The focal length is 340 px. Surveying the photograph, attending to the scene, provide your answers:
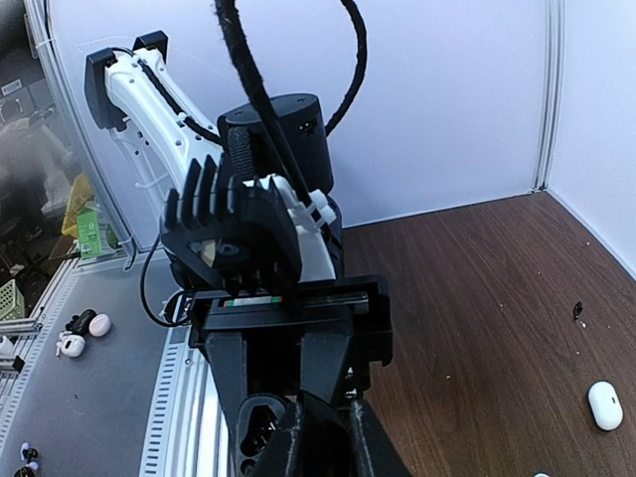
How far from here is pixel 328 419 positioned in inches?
3.38

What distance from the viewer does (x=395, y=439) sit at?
338mm

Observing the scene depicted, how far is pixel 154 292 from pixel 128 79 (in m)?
0.462

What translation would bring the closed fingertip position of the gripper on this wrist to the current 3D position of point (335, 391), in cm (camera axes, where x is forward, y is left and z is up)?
(2.9, -0.3, -0.5)

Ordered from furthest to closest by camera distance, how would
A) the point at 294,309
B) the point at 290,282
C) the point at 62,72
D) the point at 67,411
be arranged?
the point at 62,72
the point at 67,411
the point at 294,309
the point at 290,282

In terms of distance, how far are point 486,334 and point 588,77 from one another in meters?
0.547

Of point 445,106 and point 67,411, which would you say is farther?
point 445,106

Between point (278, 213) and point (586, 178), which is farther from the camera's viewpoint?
point (586, 178)

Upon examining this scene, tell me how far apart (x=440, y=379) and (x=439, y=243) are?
27.6cm

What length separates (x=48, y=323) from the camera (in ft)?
1.869

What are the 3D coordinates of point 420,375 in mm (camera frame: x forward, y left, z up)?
(401, -128, -180)

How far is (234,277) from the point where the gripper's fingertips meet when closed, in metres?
0.056

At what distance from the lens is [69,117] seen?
0.512 meters

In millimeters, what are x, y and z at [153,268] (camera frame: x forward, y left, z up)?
(675, 371, -71)

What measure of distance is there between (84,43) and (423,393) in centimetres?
80.3

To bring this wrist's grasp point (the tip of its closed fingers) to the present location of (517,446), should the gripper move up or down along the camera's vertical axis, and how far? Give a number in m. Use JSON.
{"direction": "down", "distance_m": 0.189}

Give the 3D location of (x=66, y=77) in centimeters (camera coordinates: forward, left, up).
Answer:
(47.7, 50.5, 31.4)

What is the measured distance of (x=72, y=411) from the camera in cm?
39.5

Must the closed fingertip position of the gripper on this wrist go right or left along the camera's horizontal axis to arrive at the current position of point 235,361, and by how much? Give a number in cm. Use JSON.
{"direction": "left", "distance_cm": 3.9}

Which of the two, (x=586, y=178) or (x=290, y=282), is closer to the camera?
(x=290, y=282)

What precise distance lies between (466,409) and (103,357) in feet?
1.906

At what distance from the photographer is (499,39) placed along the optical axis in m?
0.533

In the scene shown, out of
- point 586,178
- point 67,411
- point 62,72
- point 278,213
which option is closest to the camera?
point 278,213

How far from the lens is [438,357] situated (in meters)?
0.417

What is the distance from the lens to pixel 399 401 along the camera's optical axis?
1.237ft

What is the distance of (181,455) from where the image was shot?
0.344 metres

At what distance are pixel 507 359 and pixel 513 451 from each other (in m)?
0.132
